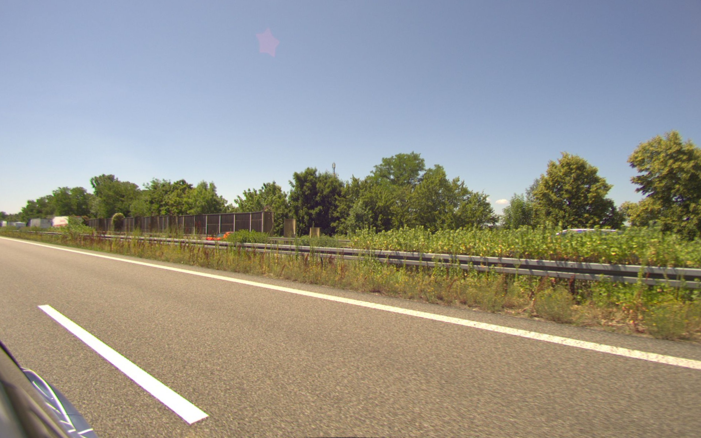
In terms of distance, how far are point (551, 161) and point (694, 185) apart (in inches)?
341

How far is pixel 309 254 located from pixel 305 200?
114 feet

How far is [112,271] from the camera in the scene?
11695mm

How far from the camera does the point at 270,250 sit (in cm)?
1168

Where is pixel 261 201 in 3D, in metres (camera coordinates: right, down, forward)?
(-12.82, -2.42, 55.85)

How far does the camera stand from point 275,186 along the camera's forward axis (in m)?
58.3

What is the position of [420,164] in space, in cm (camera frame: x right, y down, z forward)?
(908, -628, 4391)

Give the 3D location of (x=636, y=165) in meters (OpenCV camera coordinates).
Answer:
(20.27, -3.57, 25.37)

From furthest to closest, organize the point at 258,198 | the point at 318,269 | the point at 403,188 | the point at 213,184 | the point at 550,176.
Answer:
the point at 213,184
the point at 258,198
the point at 403,188
the point at 550,176
the point at 318,269

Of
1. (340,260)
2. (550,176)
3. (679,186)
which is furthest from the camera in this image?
(550,176)

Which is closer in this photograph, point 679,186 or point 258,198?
point 679,186

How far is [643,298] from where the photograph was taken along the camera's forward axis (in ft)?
6.62

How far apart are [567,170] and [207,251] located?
26112 mm

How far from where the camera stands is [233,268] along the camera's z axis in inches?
460

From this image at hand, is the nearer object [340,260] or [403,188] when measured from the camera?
[340,260]

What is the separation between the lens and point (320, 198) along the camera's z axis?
4468 cm

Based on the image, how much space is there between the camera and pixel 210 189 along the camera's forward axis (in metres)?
65.9

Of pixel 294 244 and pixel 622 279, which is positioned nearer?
pixel 622 279

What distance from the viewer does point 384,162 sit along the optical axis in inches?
1746

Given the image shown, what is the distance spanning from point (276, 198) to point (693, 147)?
46.5 m

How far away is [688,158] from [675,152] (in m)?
0.83

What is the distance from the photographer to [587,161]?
2759cm

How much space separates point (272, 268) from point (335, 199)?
34495 mm
